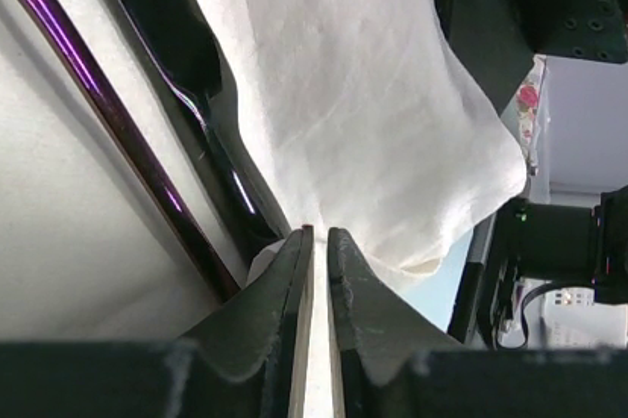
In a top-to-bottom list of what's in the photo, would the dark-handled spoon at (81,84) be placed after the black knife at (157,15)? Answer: yes
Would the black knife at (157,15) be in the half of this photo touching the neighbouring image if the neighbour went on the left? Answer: yes
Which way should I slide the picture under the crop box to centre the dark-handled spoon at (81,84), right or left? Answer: right
